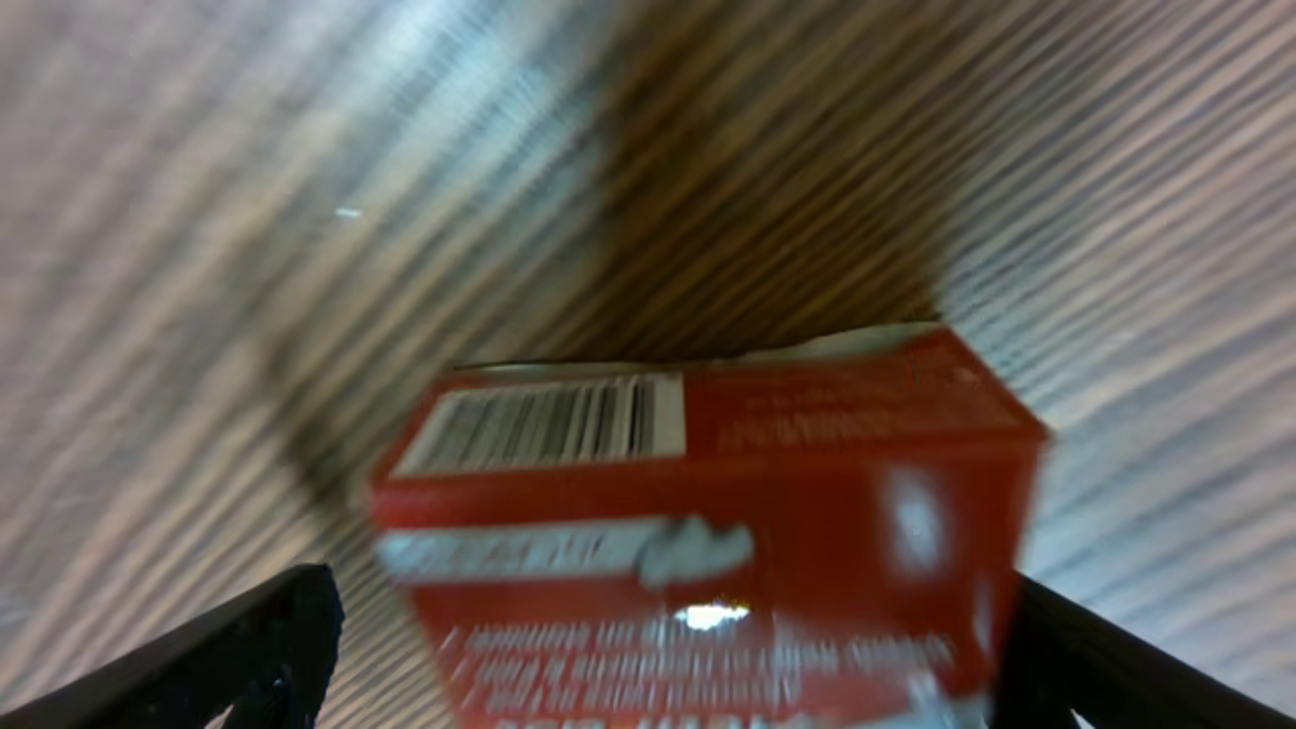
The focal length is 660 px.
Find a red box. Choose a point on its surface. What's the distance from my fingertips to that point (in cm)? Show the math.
Where the fingertips would meet: at (640, 603), depth ≈ 9.5 cm
Red box: at (699, 545), depth ≈ 6.8 cm
Forward = object depth − fingertip depth = 6.8 − 9.5 = -2.7 cm
Right of the fingertips ≈ 0.6 cm
Down from the fingertips ≈ -1.6 cm
Total distance = √(forward² + right² + down²) = √((-2.7)² + 0.6² + (-1.6)²) = 3.2 cm
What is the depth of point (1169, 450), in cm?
9.8
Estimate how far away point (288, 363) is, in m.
0.093
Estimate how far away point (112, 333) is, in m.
0.091
